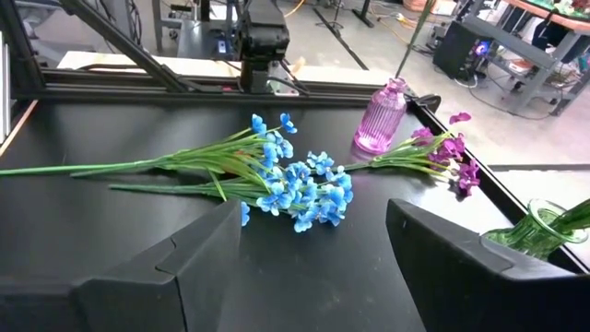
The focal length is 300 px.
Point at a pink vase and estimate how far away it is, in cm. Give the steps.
Location: (380, 117)
Edges: (366, 152), (400, 79)
Size in the image = sqrt((400 - 366)^2 + (152 - 79)^2) = 81 px
Physical size: about 13.3 cm
Depth = focal length * physical size / size in the image = 300 * 13.3 / 81 = 49.3 cm
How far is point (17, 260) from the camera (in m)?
0.288
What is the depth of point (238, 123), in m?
0.522
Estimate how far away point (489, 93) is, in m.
3.121
